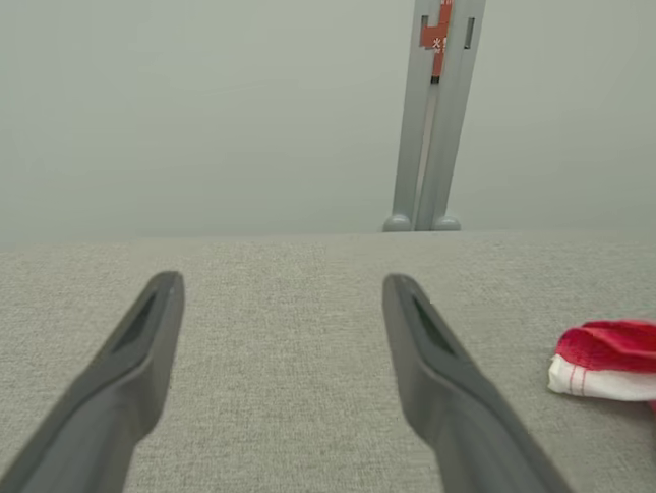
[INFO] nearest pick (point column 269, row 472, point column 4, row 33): Point column 269, row 472.
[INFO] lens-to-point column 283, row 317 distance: 11.7 in.
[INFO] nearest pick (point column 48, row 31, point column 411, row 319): Point column 411, row 319.
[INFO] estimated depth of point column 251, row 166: 26.7 in.
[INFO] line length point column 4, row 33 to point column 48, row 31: 2.1 in.
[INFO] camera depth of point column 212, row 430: 8.8 in.
